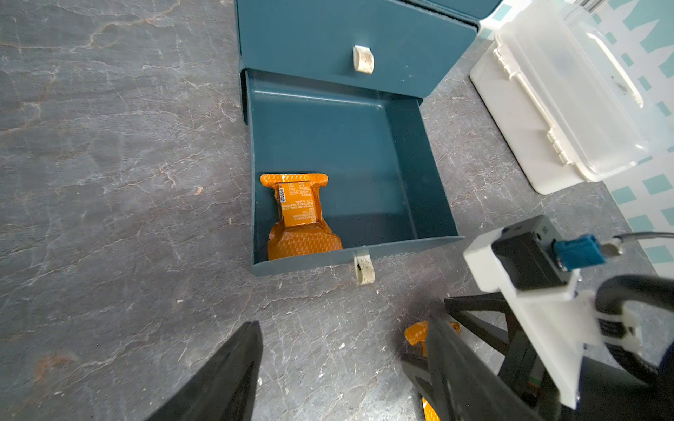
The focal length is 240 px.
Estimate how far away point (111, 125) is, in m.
0.22
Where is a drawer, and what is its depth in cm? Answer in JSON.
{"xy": [298, 37], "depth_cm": 17.2}
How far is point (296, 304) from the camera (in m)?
0.21
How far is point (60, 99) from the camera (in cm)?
21.0
